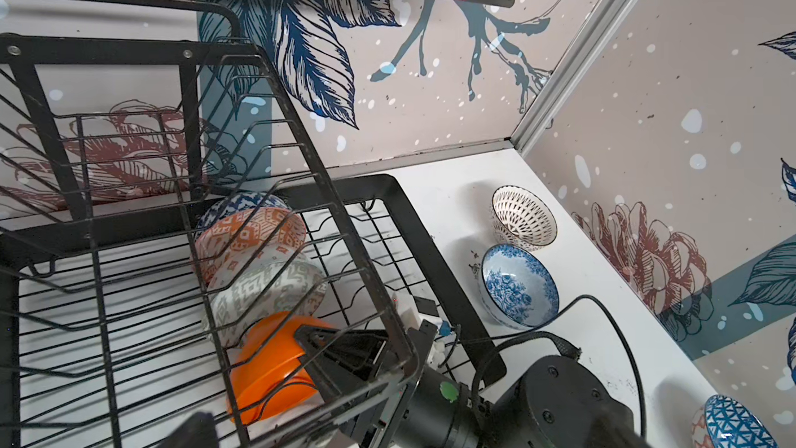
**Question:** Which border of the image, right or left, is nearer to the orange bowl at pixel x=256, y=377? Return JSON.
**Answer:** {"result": "left"}

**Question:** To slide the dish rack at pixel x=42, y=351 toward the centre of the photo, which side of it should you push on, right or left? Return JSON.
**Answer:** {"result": "left"}

